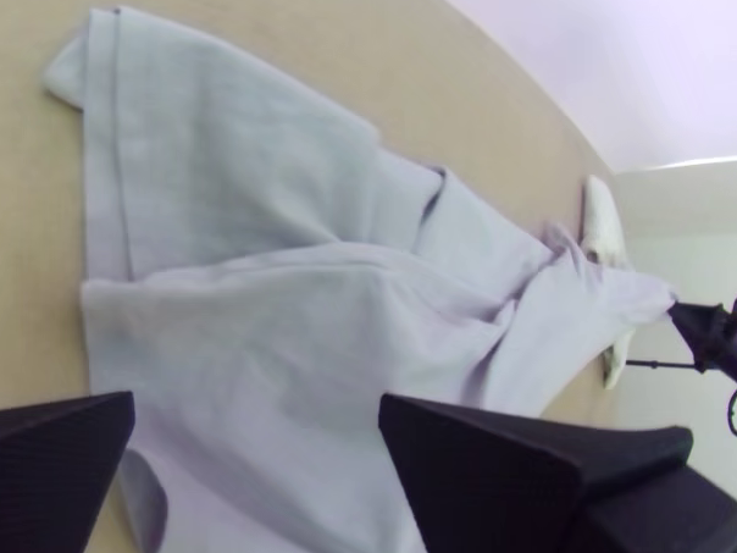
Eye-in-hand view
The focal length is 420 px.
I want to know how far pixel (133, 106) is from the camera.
approximately 14.7cm
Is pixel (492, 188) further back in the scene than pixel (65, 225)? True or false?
true
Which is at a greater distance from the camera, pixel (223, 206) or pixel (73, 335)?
pixel (223, 206)
